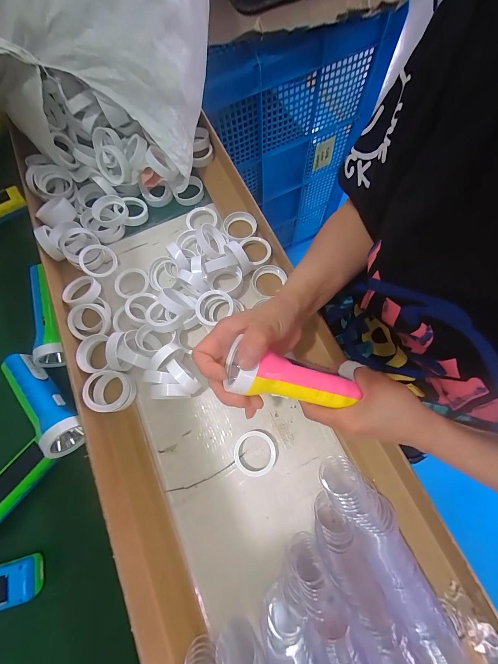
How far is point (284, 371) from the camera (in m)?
0.230
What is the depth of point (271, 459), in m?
0.338
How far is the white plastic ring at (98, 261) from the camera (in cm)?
42.3
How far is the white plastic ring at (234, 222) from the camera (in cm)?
43.7
